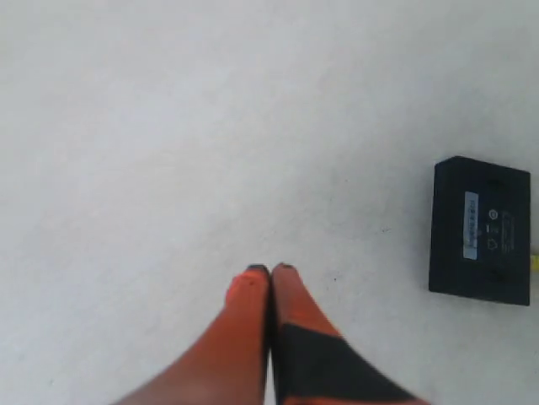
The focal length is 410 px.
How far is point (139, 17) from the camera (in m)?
0.252
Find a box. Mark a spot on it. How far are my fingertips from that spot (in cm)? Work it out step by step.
Where the fingertips would meet: at (274, 294), depth ≈ 12.0 cm
Box: at (481, 229), depth ≈ 24.4 cm
Forward = object depth - fingertip depth = 24.4 - 12.0 = 12.4 cm
Right of the fingertips ≈ 12.3 cm
Down from the fingertips ≈ -0.5 cm
Total distance = sqrt(forward^2 + right^2 + down^2) = sqrt(12.4^2 + 12.3^2 + (-0.5)^2) = 17.5 cm
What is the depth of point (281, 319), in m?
0.088
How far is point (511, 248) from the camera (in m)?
0.247
